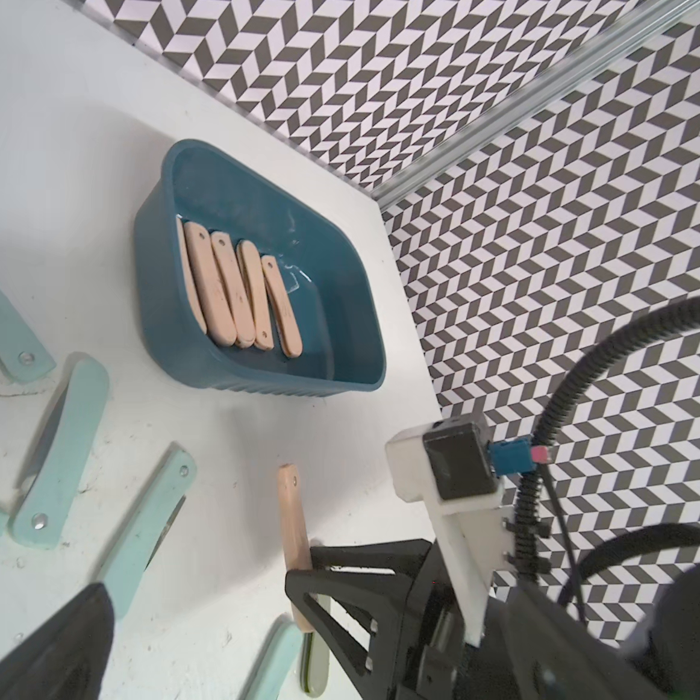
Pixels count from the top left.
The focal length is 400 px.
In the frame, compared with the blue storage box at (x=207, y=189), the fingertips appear lower.
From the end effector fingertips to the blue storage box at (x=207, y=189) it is 12 inches.
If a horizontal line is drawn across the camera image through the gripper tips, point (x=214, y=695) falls below it.
